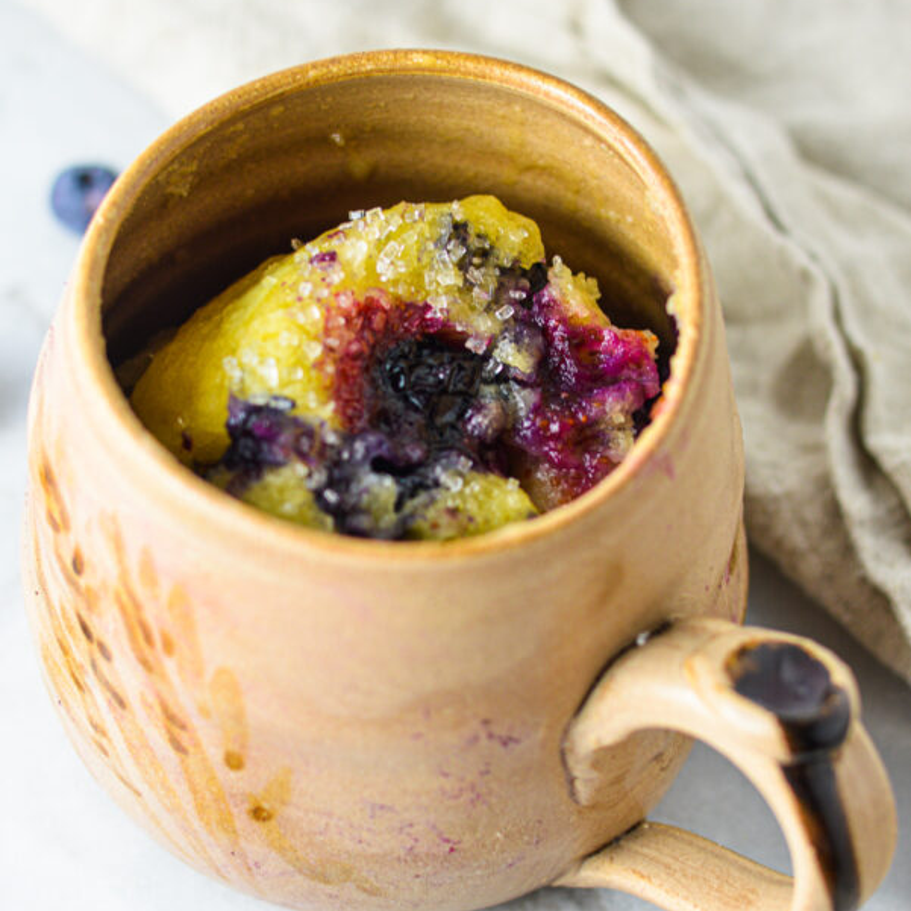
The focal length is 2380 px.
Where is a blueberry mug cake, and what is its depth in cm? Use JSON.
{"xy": [405, 379], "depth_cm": 31.6}
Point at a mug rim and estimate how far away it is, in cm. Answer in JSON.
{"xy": [325, 541], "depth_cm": 27.6}
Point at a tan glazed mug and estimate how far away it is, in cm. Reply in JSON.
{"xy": [460, 635], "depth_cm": 28.1}
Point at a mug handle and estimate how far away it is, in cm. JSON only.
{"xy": [773, 752], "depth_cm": 27.1}
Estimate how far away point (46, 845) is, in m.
0.367
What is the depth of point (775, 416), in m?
0.402
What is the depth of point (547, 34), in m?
0.454
